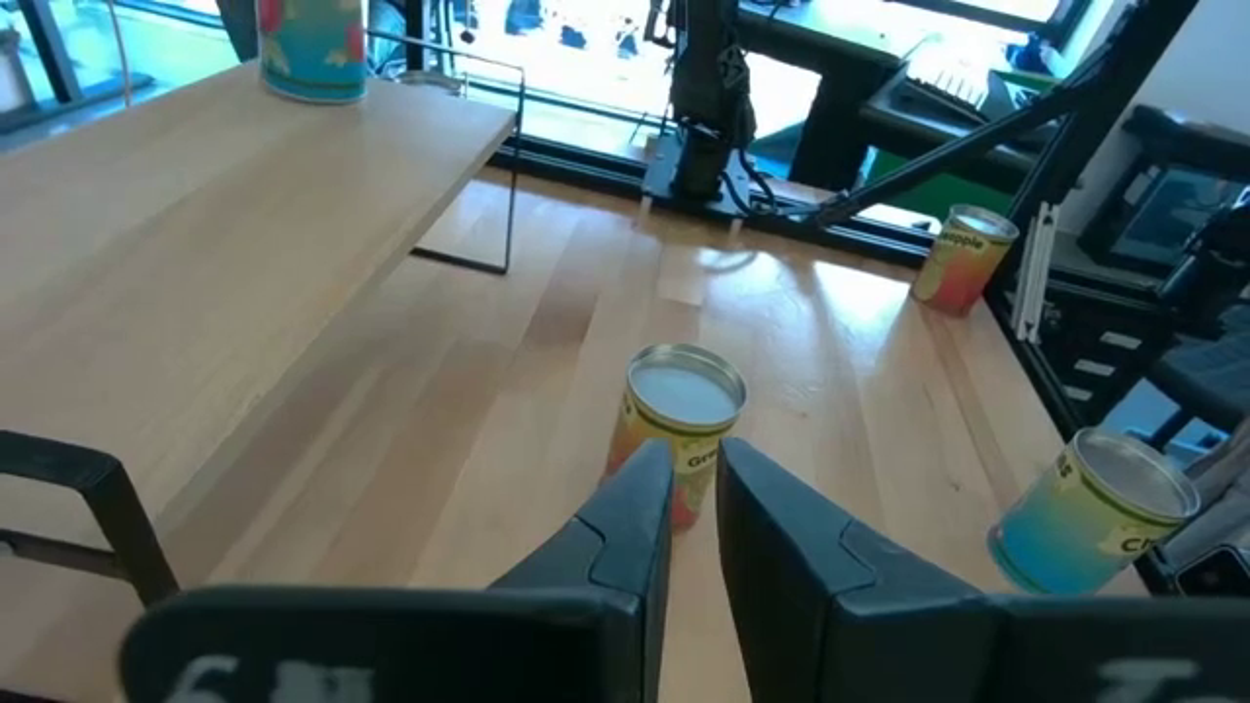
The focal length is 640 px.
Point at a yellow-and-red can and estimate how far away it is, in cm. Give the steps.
Location: (979, 235)
Endpoints: (940, 310), (990, 210)
Size in pixels = sqrt((990 - 940)^2 + (310 - 210)^2) = 112 px
Real size ≈ 11.1 cm
Depth = focal length * real size / size in pixels = 640 * 11.1 / 112 = 63.4 cm
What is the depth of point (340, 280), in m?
0.282
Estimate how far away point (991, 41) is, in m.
3.063
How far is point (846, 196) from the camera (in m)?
0.717
